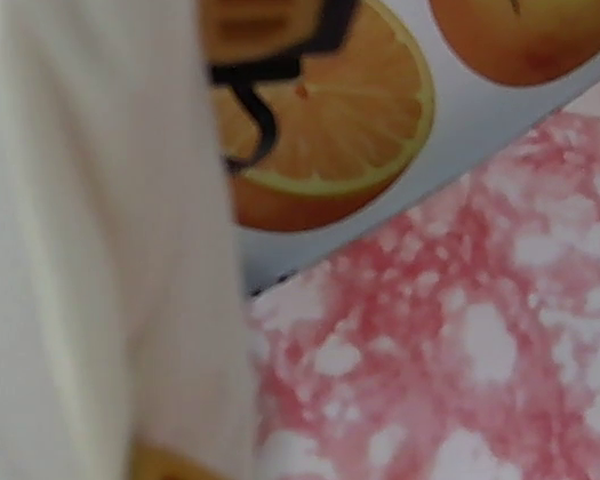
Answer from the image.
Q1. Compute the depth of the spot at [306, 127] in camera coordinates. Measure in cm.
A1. I'd say 75.6 centimeters.

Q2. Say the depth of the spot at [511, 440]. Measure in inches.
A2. Looks like 18.8 inches.

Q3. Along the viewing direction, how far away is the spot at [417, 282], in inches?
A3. Looks like 25.6 inches.

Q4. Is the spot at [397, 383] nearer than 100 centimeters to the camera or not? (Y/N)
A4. Y

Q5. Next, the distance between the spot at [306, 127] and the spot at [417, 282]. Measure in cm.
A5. Around 20.6 centimeters.

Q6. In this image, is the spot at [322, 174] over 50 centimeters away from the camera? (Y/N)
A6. Y

